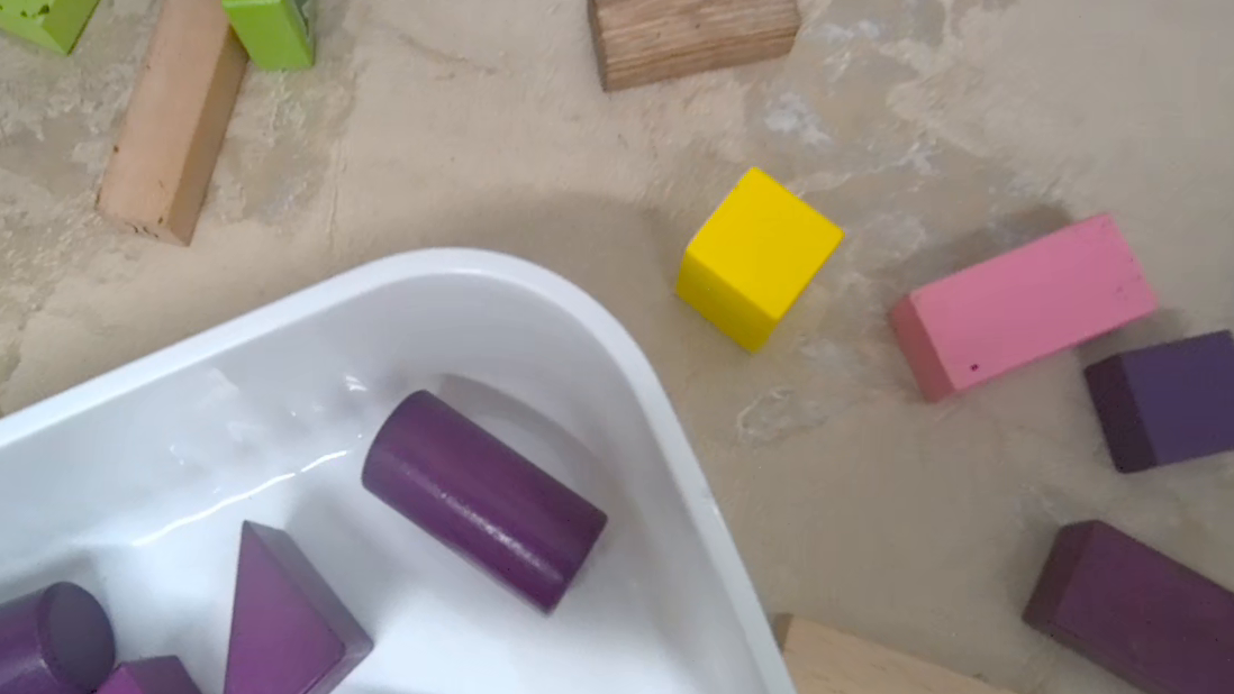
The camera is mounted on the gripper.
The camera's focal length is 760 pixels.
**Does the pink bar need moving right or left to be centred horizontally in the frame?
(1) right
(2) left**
(2) left

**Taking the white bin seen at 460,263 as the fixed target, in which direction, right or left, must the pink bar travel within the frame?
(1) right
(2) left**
(2) left

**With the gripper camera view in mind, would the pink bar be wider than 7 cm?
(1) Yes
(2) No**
(2) No

